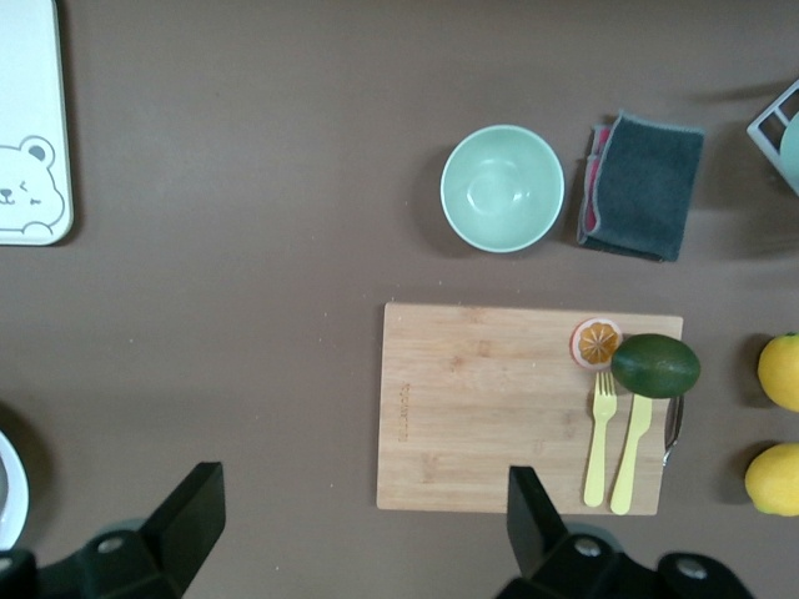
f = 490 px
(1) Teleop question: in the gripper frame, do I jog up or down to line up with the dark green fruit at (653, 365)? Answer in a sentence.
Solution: In the gripper frame, the vertical direction toward the dark green fruit at (653, 365) is down.
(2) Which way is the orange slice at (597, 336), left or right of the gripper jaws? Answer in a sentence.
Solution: To bring the tool in line with the orange slice at (597, 336), nudge it right.
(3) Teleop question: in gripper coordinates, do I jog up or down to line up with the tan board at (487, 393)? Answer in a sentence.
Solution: In the end effector's frame, pointing straight at the tan board at (487, 393) requires the gripper to move down.
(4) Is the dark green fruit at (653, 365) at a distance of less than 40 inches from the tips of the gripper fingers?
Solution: yes
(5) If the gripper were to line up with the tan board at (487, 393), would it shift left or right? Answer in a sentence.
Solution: In this image, the tan board at (487, 393) sits on the gripper's right.
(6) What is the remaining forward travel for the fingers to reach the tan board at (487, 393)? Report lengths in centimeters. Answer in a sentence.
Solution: The forward distance from the fingertips along the gripper's pointing direction to the tan board at (487, 393) is 35.9 centimeters.
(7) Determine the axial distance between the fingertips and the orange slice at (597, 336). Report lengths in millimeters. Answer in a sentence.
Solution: In the gripper's forward direction, the gap from the tips to the orange slice at (597, 336) measures 355 millimeters.
